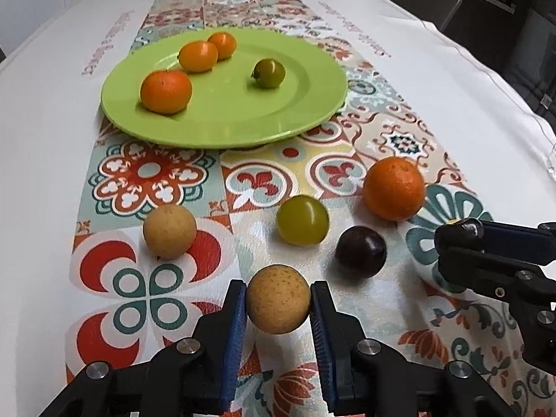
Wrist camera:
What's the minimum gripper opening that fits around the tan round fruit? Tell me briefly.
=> Just about 0.024 m.
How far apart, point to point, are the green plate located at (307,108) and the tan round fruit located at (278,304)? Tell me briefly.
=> Around 0.163 m, point to point.
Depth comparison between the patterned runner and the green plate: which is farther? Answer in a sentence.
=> The green plate is further.
